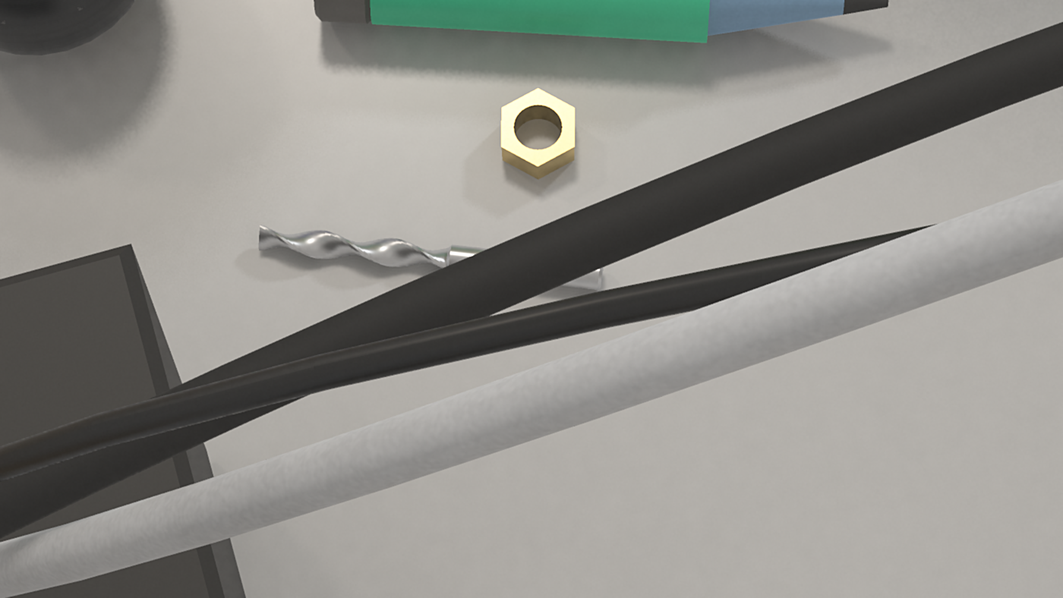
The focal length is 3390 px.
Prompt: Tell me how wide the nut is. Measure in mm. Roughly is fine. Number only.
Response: 13

